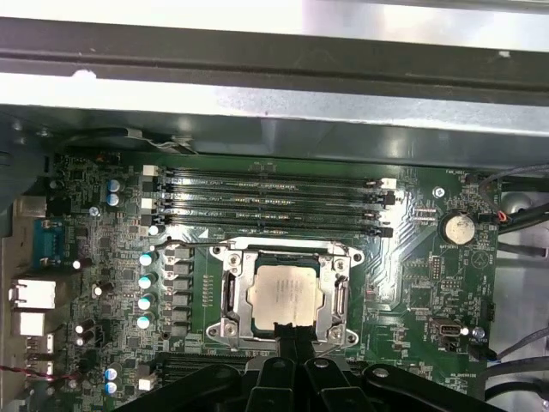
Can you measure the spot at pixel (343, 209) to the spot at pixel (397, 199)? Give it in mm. 38 mm.
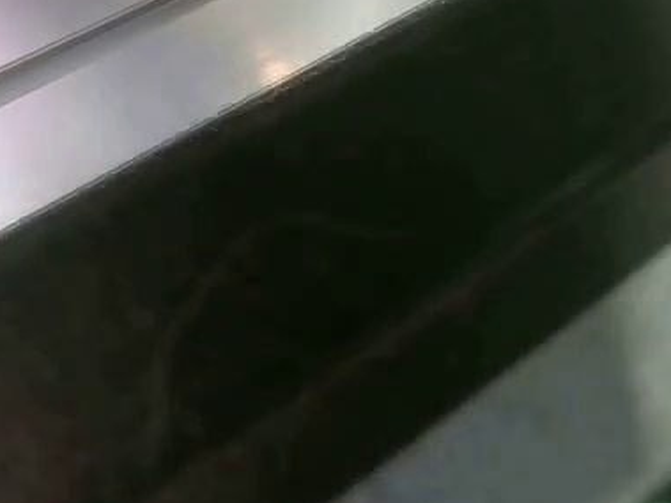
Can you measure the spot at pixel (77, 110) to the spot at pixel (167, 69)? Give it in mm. 28 mm.
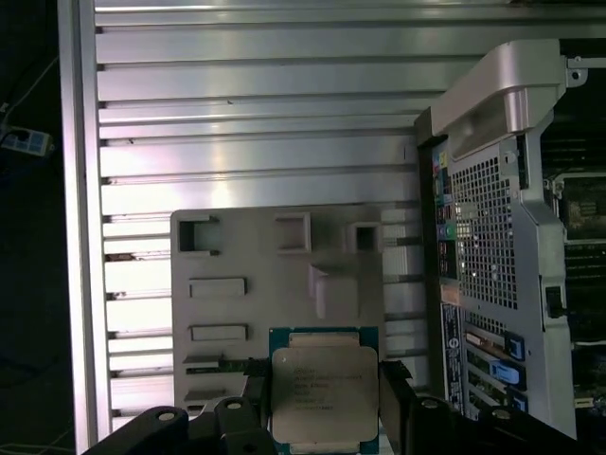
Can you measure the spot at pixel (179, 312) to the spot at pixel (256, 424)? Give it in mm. 305 mm.
